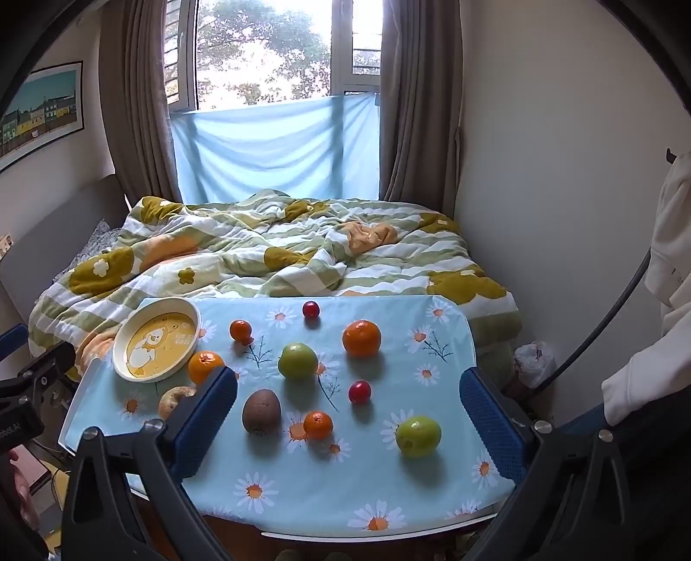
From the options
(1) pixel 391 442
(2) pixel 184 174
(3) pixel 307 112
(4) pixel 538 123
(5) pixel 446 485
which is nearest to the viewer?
(5) pixel 446 485

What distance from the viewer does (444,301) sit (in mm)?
492

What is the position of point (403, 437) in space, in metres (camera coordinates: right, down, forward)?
(0.065, 0.164, 0.270)

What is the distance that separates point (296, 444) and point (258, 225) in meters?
1.04

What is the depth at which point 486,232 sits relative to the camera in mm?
1068

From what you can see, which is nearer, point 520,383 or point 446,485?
point 446,485

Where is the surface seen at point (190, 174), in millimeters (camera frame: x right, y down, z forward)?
(-1034, -796, 1404)

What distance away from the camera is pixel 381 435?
0.30m

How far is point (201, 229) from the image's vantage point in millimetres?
952

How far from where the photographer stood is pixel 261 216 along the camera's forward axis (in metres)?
1.17

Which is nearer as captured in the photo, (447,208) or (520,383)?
(520,383)

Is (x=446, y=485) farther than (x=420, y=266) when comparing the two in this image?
No

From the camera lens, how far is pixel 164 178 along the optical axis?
1242mm

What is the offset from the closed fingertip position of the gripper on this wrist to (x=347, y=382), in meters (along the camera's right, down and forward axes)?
(0.000, 0.090, 0.239)

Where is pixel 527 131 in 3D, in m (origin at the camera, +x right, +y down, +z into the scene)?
(0.651, -0.588, 0.651)

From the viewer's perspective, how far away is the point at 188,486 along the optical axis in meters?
0.23

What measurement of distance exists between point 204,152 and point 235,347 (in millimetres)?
1539

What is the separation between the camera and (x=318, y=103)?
1.24 meters

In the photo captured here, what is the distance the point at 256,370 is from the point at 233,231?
2.705ft

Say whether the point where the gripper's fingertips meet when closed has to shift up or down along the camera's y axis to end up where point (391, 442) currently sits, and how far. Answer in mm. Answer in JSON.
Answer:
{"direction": "down", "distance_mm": 150}

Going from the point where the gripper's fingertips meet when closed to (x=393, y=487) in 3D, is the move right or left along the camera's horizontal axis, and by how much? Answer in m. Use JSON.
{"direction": "right", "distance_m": 0.054}

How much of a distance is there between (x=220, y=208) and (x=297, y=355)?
1.30 meters

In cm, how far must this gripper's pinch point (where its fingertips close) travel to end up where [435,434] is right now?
20.6

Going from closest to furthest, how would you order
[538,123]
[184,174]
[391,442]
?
1. [391,442]
2. [538,123]
3. [184,174]

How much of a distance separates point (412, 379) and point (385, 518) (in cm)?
20.6

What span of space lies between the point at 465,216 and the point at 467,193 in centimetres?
12.9

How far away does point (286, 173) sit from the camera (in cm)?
149.3
